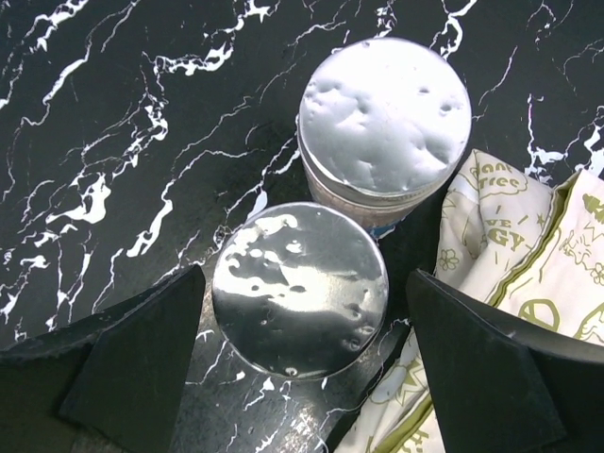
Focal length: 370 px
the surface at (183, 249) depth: 27.5 cm
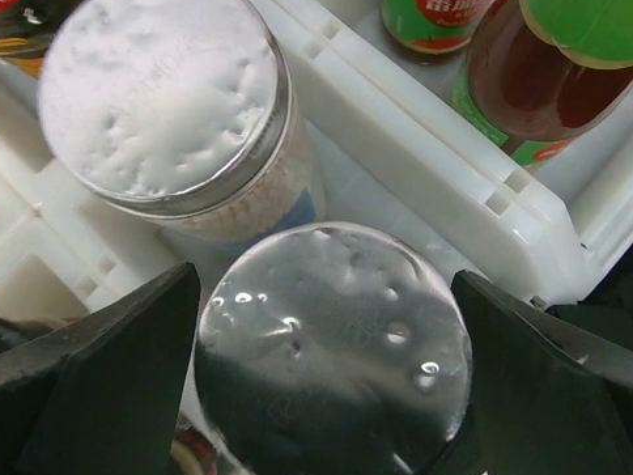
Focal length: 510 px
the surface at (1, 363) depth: 8.4 cm
